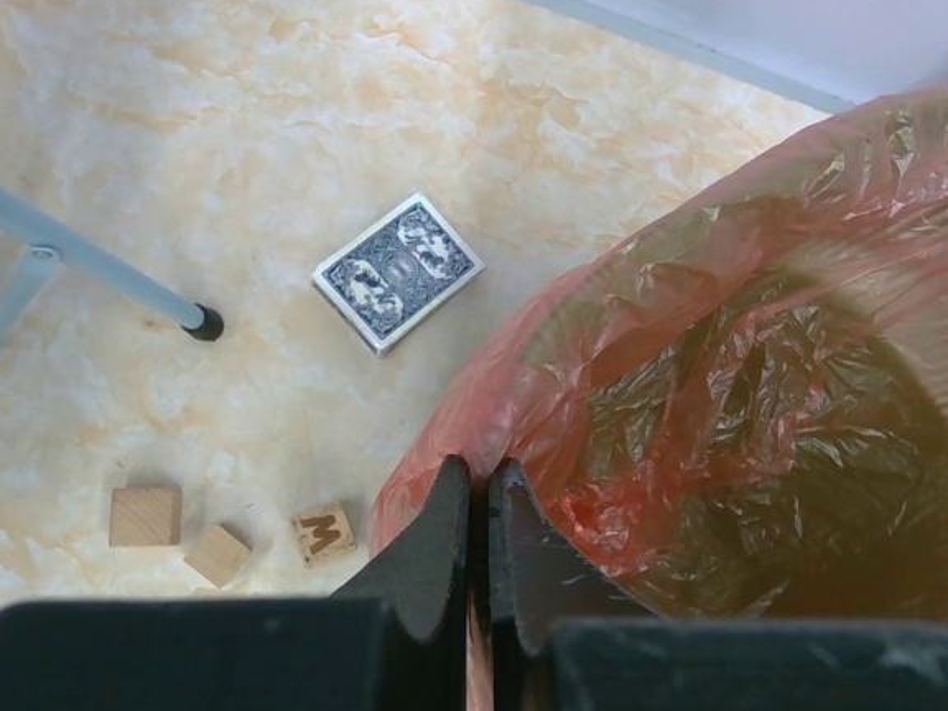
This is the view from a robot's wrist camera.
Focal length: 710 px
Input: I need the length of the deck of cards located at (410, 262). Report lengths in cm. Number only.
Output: 9.0
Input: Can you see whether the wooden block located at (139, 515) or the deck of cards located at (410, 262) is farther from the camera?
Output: deck of cards
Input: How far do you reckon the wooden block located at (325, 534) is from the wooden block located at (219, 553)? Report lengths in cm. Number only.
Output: 5.6
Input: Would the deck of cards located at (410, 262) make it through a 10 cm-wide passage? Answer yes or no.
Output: Yes.
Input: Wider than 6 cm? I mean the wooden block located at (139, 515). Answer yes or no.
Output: No.
